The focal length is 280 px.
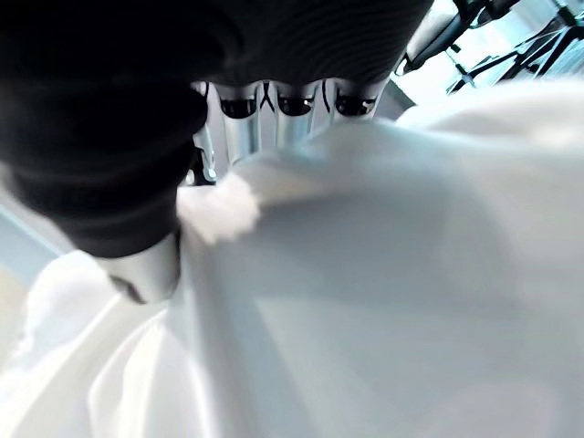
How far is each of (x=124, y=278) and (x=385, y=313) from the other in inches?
3.89

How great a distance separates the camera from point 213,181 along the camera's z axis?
199 mm

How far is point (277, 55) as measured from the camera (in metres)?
0.07

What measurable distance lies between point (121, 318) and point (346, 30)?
179 mm

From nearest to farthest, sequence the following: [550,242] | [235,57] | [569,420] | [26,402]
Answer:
[235,57] < [569,420] < [550,242] < [26,402]

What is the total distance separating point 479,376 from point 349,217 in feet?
0.24

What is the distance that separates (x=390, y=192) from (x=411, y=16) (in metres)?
0.07

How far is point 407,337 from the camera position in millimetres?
102

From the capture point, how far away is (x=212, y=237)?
0.13m

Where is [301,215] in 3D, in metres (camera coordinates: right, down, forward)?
(0.007, -0.009, 0.130)

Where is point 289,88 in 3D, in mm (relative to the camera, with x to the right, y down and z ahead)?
(2, -61, 120)

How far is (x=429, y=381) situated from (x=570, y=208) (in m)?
0.09

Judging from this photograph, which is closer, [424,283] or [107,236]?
[107,236]

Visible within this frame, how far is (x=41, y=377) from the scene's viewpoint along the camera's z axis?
0.16m

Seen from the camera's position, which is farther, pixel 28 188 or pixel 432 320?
pixel 432 320

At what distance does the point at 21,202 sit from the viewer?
6.9cm

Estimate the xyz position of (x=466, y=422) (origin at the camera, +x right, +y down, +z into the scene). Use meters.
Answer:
(0.057, 0.059, 0.091)

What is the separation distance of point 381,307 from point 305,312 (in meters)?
0.03

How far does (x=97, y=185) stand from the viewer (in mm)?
67

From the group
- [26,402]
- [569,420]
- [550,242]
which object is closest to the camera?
[569,420]

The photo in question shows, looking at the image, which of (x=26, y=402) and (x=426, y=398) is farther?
(x=26, y=402)

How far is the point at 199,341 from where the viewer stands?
0.11 m

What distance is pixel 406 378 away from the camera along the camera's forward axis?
96 millimetres
